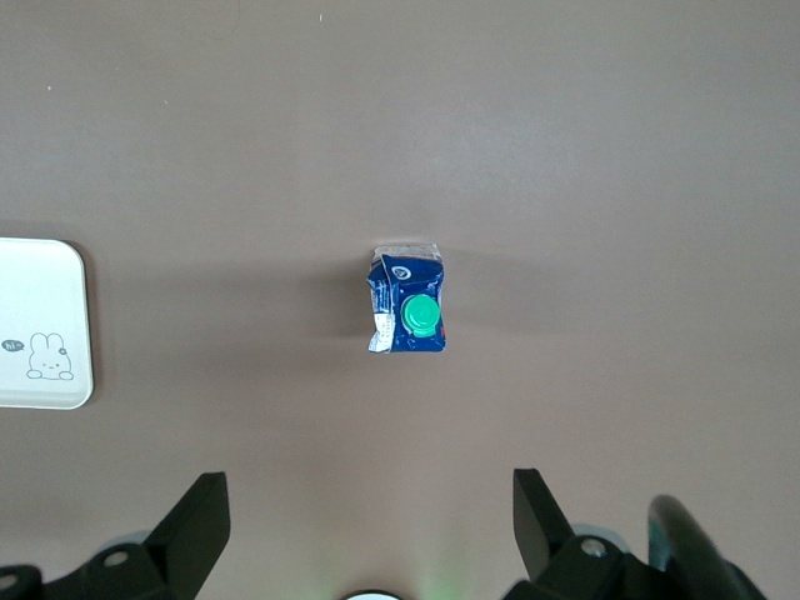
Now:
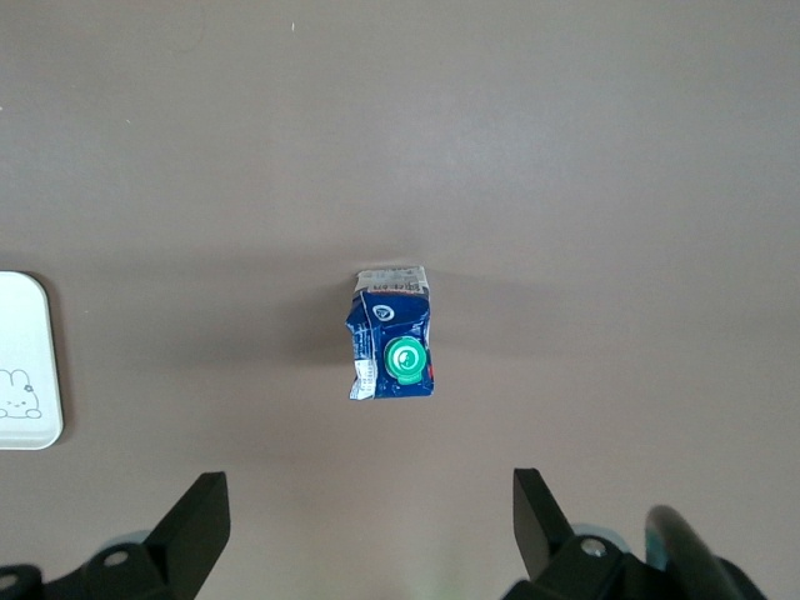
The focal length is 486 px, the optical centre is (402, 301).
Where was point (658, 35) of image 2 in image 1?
[660, 31]
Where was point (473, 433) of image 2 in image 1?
[479, 405]
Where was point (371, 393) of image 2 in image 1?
[388, 345]
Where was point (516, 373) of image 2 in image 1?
[522, 348]
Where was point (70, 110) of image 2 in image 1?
[113, 91]
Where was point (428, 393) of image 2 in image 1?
[440, 349]
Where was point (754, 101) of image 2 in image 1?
[751, 94]
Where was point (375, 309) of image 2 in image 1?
[394, 269]
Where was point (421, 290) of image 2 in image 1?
[435, 257]
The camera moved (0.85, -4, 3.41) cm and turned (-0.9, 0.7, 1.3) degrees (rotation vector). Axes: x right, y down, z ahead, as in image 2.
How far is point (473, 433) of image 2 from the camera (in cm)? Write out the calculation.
Match in image 1: (479, 405)
Lens distortion: small
With the camera's turn undone = (479, 405) rotated by (0.9, -0.7, -1.3) degrees = (475, 395)
Disparity in y = 395 - 433 = -38 px
Pixels from centre = 395 - 301 = 94 px
Depth = (focal length * move down - pixels from centre * move ahead) / disparity = (486 * (-4) - 94 * 3.41) / (-38) = (-1944 - 320.54) / (-38) = -2264.54 / (-38) = 59.6 cm
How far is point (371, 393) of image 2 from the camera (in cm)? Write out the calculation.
Match in image 1: (388, 345)
Lens distortion: small
With the camera's turn undone = (388, 345) rotated by (0.9, -0.7, -1.3) degrees = (383, 338)
Disparity in y = 338 - 393 = -55 px
Pixels from centre = 338 - 301 = 37 px
Depth = (focal length * move down - pixels from centre * move ahead) / disparity = (486 * (-4) - 37 * 3.41) / (-55) = (-1944 - 126.17) / (-55) = -2070.17 / (-55) = 37.6 cm
